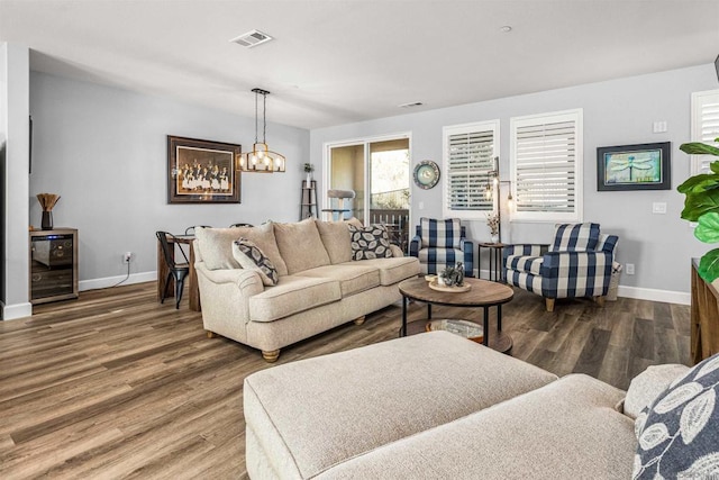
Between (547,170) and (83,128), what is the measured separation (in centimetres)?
585

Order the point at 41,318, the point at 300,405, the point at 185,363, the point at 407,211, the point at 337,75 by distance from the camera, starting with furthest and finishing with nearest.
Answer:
1. the point at 407,211
2. the point at 337,75
3. the point at 41,318
4. the point at 185,363
5. the point at 300,405

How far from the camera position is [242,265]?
3.04 m

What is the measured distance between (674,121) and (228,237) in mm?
4831

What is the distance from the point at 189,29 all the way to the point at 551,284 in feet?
13.4

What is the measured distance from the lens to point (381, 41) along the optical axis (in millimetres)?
3566

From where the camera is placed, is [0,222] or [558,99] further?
[558,99]

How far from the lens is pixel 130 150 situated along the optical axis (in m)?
5.19

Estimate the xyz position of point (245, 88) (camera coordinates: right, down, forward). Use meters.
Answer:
(-1.44, -1.92, 4.98)

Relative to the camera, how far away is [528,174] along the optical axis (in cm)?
531

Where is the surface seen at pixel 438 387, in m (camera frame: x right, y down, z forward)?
(0.26, 0.48, 1.28)

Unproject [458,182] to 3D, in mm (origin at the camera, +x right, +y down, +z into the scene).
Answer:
(1503, -866, 5945)

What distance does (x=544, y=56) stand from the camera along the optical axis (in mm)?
3938

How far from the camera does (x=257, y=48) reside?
12.3 ft

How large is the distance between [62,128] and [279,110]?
9.18 feet

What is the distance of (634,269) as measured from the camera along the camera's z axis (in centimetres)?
461

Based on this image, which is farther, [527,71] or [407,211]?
[407,211]

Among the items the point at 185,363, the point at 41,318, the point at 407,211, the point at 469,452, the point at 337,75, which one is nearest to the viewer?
the point at 469,452

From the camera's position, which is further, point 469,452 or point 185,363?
point 185,363

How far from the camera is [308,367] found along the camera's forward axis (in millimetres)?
1423

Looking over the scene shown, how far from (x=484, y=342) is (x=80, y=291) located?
4747mm

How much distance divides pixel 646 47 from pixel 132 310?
562 centimetres

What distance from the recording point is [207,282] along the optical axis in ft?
10.3
